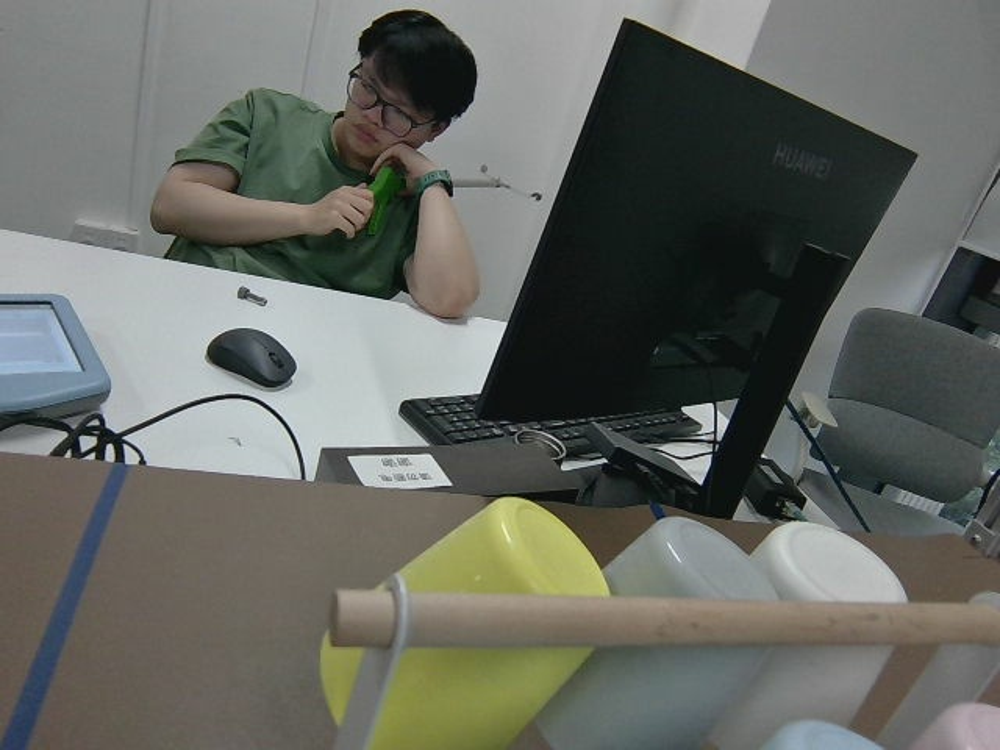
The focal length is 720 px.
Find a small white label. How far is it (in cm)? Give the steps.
Pixel: (411, 469)
Endpoints: (355, 472), (443, 470)
Apparent size = √((443 - 355)² + (472 - 470)²) = 88 px
True size ≈ 7.8 cm
Distance = focal length × true size / apparent size = 720 × 7.8 / 88 = 63.8 cm
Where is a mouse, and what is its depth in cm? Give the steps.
Pixel: (247, 352)
Endpoints: (214, 337), (295, 373)
Apparent size = √((295 - 214)² + (373 - 337)²) = 89 px
True size ≈ 9.9 cm
Distance = focal length × true size / apparent size = 720 × 9.9 / 89 = 80.1 cm
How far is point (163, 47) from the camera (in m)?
1.98
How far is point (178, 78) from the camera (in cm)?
202.7
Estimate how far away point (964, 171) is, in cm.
204.0
